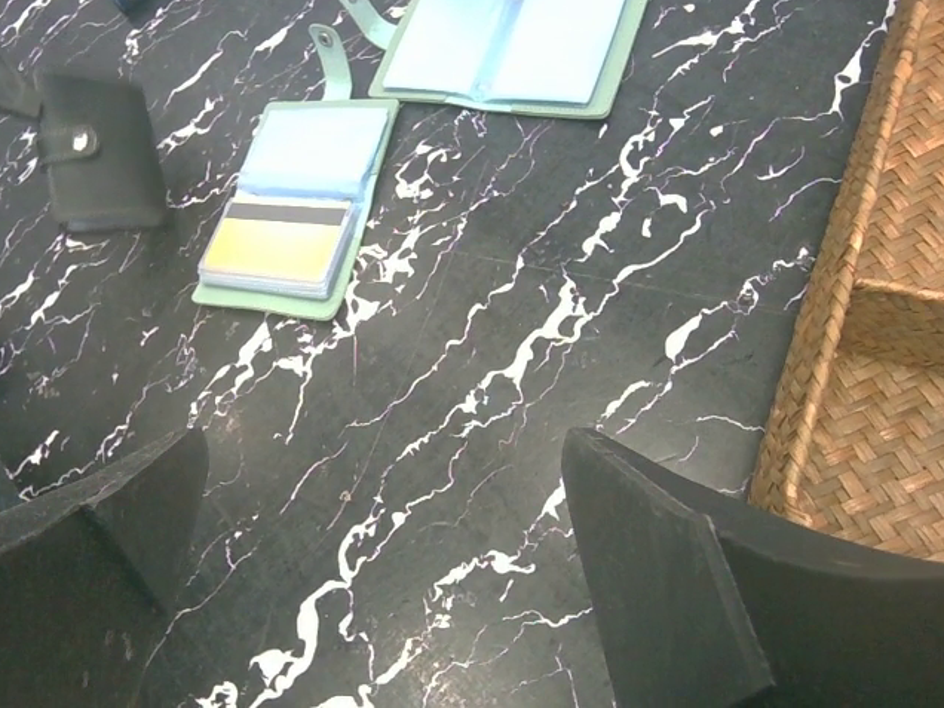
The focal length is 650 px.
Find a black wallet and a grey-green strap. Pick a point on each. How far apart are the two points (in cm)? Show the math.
Black wallet: pixel (95, 140), depth ~ 42.1 cm
Grey-green strap: pixel (379, 25), depth ~ 45.1 cm
Offset across the image ~ 20.7 cm
Depth offset = 45.1 - 42.1 = 3.0 cm
Straight-line distance = sqrt(offset across the image**2 + depth offset**2) = sqrt(20.7**2 + 3.0**2) = 20.9 cm
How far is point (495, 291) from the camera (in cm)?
35.5
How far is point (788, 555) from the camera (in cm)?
6.8
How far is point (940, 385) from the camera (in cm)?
27.0
